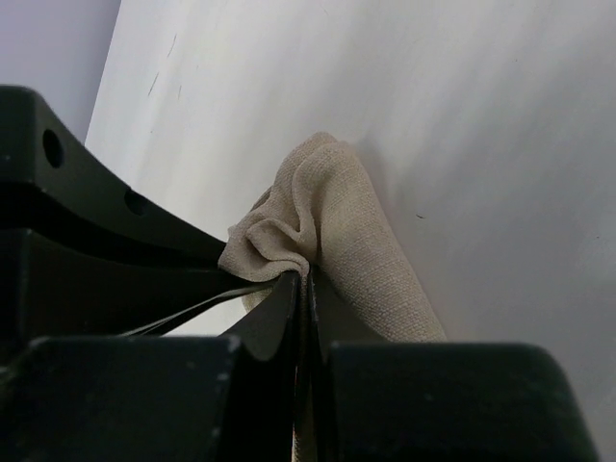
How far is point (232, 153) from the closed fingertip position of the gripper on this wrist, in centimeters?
10.7

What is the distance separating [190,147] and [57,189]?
0.202m

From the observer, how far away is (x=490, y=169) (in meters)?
0.113

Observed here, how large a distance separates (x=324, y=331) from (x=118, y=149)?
0.386 meters

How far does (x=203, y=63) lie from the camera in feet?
0.872

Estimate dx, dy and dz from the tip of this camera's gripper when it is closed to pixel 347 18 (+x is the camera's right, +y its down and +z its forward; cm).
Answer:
(2.0, -11.1, 1.5)

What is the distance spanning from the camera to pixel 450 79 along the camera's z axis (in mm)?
126

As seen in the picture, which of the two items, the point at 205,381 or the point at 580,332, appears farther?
the point at 580,332

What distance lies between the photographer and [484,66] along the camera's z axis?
0.387 feet

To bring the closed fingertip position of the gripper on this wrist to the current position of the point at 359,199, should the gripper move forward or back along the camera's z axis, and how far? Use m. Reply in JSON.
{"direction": "back", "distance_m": 0.019}

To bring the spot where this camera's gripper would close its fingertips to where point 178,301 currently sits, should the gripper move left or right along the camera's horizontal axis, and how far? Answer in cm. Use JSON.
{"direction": "left", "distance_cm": 3.6}

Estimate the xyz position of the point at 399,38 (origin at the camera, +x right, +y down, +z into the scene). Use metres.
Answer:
(0.035, -0.074, 0.143)

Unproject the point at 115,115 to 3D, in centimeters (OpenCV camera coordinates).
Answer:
(-21.7, -12.9, 41.7)

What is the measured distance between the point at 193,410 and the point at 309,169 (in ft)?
0.367

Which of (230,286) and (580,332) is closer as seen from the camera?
(580,332)

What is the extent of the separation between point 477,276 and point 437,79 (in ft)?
0.225

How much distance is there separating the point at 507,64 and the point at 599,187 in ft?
0.149

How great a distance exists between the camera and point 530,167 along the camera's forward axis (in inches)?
4.15

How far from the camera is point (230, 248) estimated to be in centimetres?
13.7

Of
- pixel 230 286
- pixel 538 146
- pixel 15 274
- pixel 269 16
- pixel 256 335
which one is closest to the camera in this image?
pixel 15 274

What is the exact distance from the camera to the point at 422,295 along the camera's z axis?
120 millimetres

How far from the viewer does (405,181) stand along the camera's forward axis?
13.5 centimetres

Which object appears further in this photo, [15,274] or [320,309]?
[320,309]

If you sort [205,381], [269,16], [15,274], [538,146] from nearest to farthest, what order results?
[205,381] → [15,274] → [538,146] → [269,16]

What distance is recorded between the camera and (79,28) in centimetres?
46.6

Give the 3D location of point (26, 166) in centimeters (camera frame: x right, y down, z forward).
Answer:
(-5.0, -1.1, 6.6)
